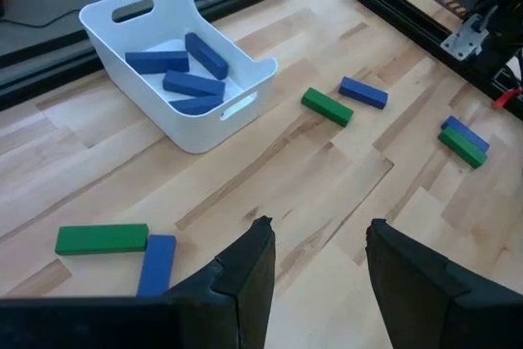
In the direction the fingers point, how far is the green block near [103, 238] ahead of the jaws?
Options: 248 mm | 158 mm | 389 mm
158 mm

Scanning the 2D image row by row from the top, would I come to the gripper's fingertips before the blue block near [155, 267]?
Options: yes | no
yes

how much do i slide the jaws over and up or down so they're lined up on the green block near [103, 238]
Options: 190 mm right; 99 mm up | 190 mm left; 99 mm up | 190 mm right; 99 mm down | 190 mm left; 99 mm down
190 mm left; 99 mm down

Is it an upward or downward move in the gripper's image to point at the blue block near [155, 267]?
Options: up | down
down

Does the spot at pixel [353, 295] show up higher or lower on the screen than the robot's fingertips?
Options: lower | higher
lower

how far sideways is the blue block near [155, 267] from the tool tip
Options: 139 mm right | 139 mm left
139 mm left

